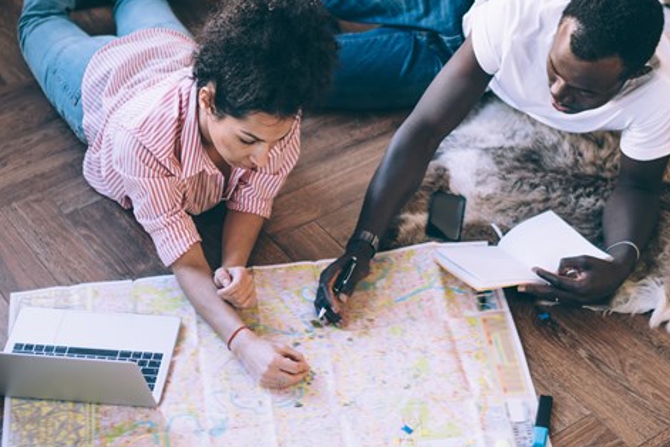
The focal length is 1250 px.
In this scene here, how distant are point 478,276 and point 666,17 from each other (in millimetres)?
989

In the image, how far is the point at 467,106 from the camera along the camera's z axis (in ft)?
7.53

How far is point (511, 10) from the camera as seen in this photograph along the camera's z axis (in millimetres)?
2203

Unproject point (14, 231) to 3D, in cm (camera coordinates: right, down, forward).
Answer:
(-63, 1, 247)

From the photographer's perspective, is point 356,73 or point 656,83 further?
point 356,73

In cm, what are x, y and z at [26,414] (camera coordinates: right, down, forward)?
(-51, 32, 211)

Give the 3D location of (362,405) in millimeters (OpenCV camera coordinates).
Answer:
(45, 303, 2114)

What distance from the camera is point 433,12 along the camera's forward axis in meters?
2.64

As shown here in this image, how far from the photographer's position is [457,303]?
2288 mm

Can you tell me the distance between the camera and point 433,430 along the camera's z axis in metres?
2.08

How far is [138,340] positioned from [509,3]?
2.89ft

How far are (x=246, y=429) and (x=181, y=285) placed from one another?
0.99 ft

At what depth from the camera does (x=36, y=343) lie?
2.14 metres

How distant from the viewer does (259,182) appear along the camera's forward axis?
2.32 m

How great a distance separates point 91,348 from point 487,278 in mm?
701

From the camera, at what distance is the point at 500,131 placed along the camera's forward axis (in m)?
2.66

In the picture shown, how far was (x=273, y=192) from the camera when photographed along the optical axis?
234 centimetres

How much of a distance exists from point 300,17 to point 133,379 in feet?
2.10

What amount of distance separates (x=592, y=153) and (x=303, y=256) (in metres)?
0.66

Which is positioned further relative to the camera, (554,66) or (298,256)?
(298,256)
